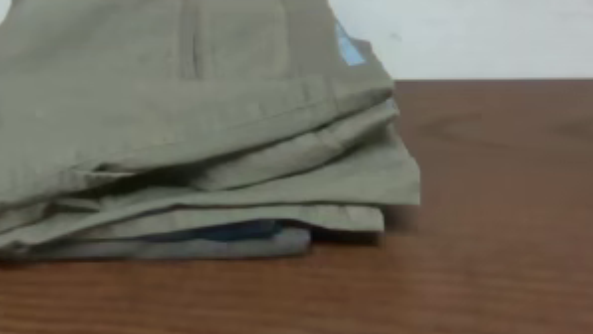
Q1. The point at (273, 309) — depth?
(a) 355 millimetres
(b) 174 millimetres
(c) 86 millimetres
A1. (a)

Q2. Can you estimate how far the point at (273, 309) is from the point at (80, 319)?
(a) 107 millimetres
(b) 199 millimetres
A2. (a)

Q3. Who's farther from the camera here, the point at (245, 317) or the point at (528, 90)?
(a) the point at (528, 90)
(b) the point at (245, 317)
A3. (a)

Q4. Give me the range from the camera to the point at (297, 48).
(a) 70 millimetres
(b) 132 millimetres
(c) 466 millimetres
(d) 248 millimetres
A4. (c)

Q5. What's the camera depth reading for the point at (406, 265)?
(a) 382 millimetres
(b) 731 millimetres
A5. (a)

